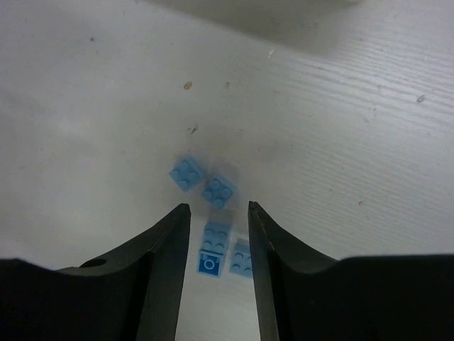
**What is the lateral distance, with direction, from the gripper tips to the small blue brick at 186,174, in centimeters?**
2.0 cm to the left.

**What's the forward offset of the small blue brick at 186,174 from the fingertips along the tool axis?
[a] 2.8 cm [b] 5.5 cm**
[a]

